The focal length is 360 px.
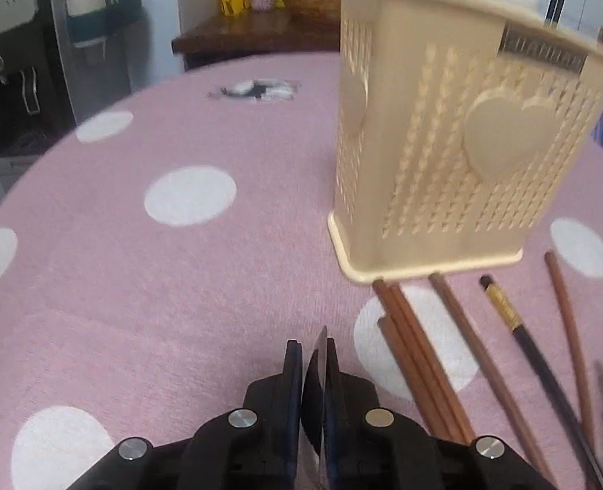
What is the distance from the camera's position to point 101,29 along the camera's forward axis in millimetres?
502

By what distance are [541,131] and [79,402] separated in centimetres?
26.3

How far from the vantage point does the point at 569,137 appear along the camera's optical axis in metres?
0.139

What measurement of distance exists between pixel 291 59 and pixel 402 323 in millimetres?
453

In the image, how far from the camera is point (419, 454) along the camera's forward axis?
63 mm

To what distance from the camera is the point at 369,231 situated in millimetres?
176

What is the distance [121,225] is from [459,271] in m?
0.229

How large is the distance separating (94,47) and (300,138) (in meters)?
0.554

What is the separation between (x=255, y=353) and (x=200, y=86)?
36.8 cm

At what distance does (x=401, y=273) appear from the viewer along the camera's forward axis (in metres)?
0.200

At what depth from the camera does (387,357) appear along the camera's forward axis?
0.551 feet

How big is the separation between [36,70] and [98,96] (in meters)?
0.187

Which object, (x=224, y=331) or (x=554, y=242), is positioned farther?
(x=554, y=242)

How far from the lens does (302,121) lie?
1.113 feet

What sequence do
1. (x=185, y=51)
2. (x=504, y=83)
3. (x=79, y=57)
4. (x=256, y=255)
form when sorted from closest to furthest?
(x=504, y=83) → (x=256, y=255) → (x=79, y=57) → (x=185, y=51)

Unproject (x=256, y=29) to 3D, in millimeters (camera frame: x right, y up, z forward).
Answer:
(-101, 470, 670)

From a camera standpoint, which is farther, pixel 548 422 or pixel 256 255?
pixel 256 255

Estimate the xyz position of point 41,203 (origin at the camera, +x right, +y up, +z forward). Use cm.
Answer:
(-22.9, 3.9, 25.0)

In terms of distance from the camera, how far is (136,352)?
16.5cm

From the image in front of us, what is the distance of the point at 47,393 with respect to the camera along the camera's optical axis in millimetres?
142

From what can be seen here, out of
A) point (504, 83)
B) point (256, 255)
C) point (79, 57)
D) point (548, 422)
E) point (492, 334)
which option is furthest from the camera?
point (79, 57)

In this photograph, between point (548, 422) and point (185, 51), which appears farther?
point (185, 51)

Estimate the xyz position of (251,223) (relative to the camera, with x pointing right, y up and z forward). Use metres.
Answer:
(-0.033, 0.014, 0.233)
